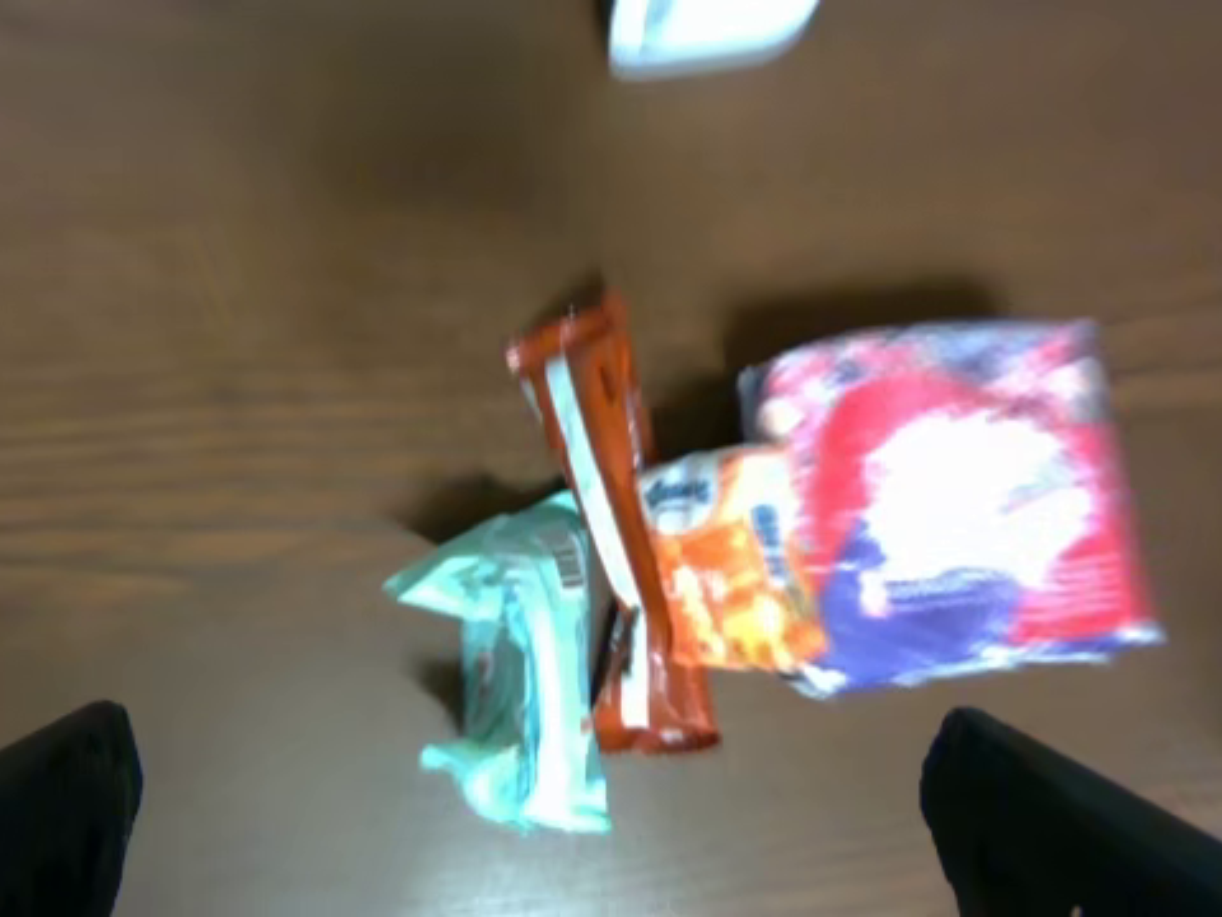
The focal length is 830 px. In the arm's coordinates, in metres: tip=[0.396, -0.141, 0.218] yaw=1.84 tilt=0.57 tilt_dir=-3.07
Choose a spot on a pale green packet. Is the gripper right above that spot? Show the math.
Pale green packet: at (510, 576)
Going straight down, the gripper lands at: (451, 615)
Offset right in the picture: about 0.018 m
Offset up in the picture: about 0.014 m
Picture right, in the arm's axes = (cos(yaw), sin(yaw)) = (cos(1.84), sin(1.84)) = (-0.266, 0.964)
Picture up, in the arm's axes = (-sin(yaw), cos(yaw)) = (-0.964, -0.266)
Move = offset right * picture right + offset up * picture up = 0.018 * (-0.266, 0.964) + 0.014 * (-0.964, -0.266) = (-0.018, 0.014) m
Target = tip + move = (0.396, -0.141) + (-0.018, 0.014) = (0.378, -0.127) m
Length of the move = sqrt((-0.018)^2 + 0.014^2) = 0.023 m
Lined up (within 0.02 m)? 0.023 >= 0.02, so no
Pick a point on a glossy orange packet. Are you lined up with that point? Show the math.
Glossy orange packet: at (574, 355)
Going straight down, the gripper lands at: (451, 615)
Offset right in the picture: about 0.044 m
Offset up in the picture: about 0.096 m
Picture right, in the arm's axes = (cos(yaw), sin(yaw)) = (cos(1.84), sin(1.84)) = (-0.266, 0.964)
Picture up, in the arm's axes = (-sin(yaw), cos(yaw)) = (-0.964, -0.266)
Move = offset right * picture right + offset up * picture up = 0.044 * (-0.266, 0.964) + 0.096 * (-0.964, -0.266) = (-0.104, 0.017) m
Target = tip + move = (0.396, -0.141) + (-0.104, 0.017) = (0.292, -0.124) m
Length of the move = sqrt((-0.104)^2 + 0.017^2) = 0.105 m
Lined up (within 0.02 m)? 0.105 >= 0.02, so no
